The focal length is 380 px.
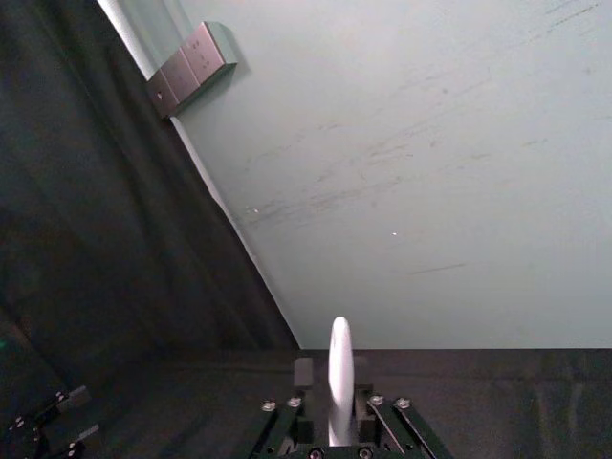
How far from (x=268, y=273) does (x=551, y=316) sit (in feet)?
2.099

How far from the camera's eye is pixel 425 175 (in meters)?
0.665

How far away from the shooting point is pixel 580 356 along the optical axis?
324 mm

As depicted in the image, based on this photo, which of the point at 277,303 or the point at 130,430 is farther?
the point at 277,303

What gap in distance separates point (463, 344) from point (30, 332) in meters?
0.900

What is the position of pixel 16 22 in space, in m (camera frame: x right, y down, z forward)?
(-0.607, -0.438, 0.788)

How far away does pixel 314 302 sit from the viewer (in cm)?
96.1

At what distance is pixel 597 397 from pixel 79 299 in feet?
3.013

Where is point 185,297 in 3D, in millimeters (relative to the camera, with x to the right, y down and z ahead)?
(-303, 172, 955)

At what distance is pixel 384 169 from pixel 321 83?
197 millimetres

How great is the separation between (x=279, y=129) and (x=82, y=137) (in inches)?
18.00

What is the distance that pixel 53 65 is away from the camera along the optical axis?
0.821 metres

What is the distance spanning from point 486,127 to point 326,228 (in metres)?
0.377

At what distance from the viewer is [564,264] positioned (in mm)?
605

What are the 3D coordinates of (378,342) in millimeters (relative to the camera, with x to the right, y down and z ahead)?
(174, 269, 899)

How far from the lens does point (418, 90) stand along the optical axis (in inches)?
24.03

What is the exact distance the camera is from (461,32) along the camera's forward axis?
0.544m

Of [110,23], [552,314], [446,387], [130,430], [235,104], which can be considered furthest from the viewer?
[110,23]

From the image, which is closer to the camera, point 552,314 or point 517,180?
point 517,180

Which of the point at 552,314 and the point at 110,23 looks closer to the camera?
the point at 552,314

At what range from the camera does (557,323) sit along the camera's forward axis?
652 millimetres

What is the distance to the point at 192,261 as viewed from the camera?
95.8 centimetres

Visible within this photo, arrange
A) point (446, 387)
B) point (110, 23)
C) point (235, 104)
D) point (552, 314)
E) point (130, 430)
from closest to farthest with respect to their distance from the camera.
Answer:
point (446, 387) < point (130, 430) < point (552, 314) < point (235, 104) < point (110, 23)
